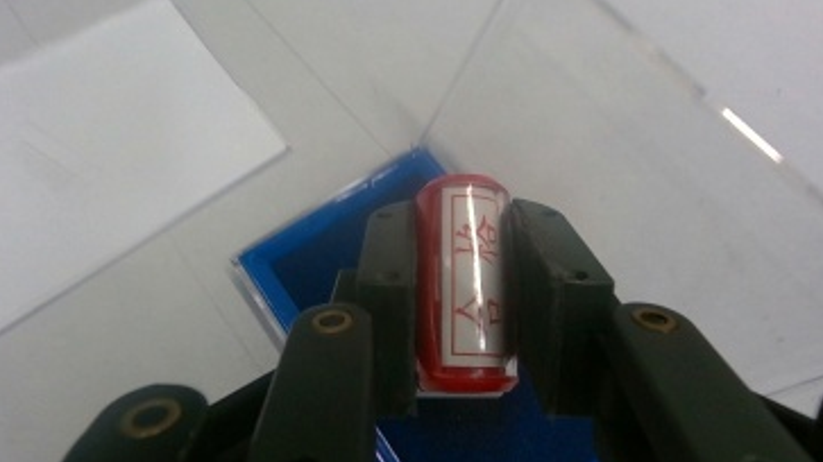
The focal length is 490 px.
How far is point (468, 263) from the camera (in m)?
0.095
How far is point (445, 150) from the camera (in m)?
0.217
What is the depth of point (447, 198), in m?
0.104
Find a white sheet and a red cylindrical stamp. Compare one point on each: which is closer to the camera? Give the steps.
White sheet: pixel (103, 132), depth: about 20.5 cm
Red cylindrical stamp: pixel (463, 345), depth: about 9.0 cm
Depths: 9.0 < 20.5
Closer: red cylindrical stamp
